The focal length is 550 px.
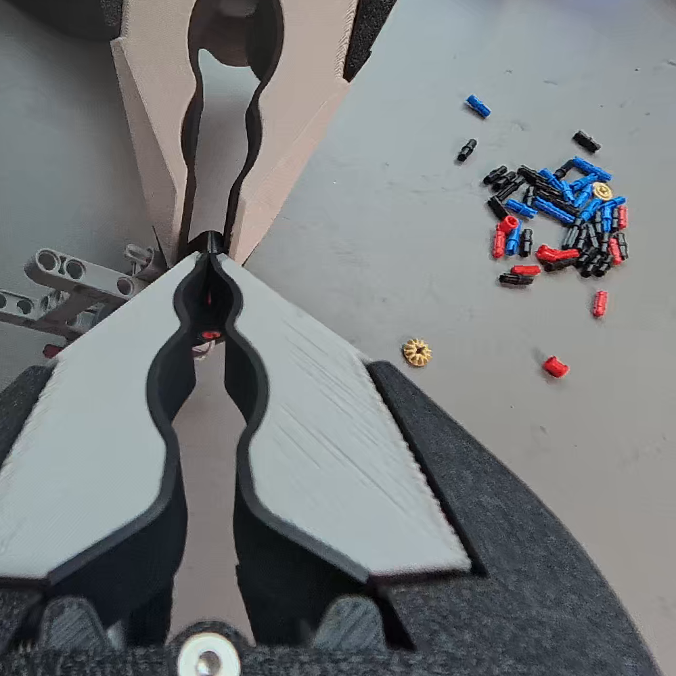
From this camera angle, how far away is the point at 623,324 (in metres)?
0.327

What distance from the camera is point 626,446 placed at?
294 millimetres

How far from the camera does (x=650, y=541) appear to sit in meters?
0.278

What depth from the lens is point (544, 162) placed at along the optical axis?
14.02 inches

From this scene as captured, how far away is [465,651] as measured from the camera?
2.46 inches

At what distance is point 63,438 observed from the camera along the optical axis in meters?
0.074

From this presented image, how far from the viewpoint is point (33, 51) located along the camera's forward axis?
23.6 centimetres

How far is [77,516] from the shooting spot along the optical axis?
0.065 metres
